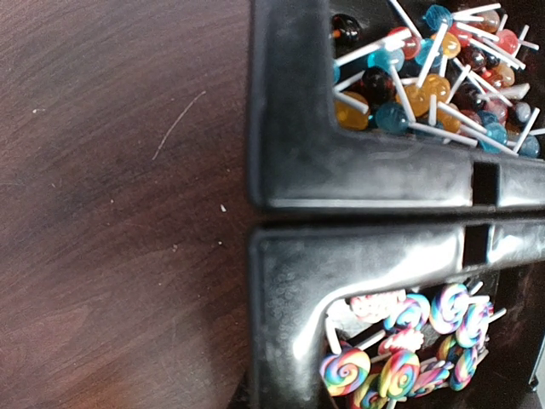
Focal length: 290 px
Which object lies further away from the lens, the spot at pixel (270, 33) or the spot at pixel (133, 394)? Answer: the spot at pixel (133, 394)
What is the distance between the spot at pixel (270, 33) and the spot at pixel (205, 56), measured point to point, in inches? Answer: 6 in
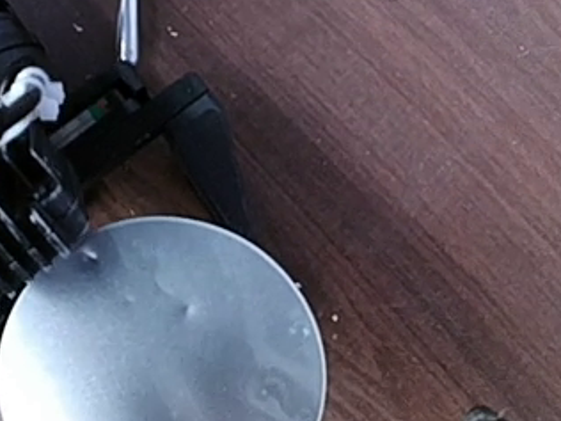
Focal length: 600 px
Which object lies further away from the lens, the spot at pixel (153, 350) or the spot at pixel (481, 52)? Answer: the spot at pixel (481, 52)
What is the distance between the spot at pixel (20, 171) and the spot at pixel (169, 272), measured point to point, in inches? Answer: 2 in
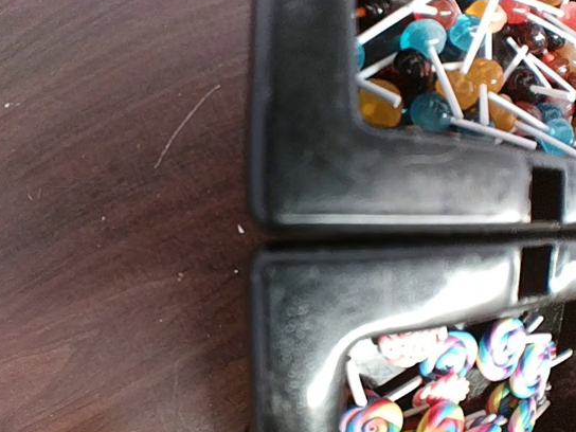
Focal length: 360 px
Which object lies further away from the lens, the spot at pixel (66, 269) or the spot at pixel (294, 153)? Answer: the spot at pixel (66, 269)
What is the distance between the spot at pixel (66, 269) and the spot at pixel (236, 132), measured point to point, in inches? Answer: 5 in
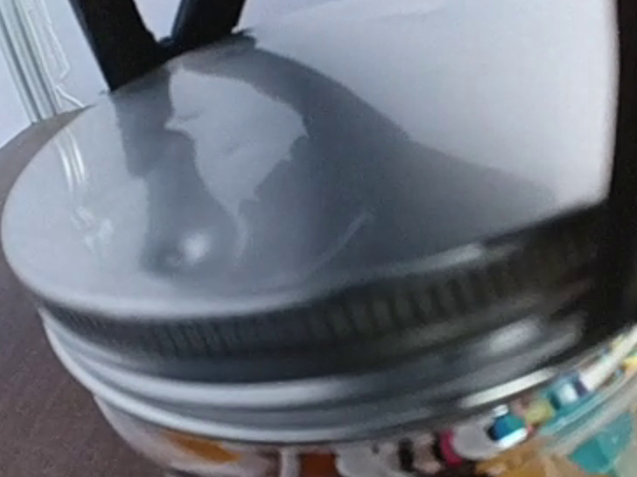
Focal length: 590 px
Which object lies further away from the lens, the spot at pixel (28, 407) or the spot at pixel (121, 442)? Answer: the spot at pixel (28, 407)
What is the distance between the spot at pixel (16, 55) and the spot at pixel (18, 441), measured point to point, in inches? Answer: 24 in
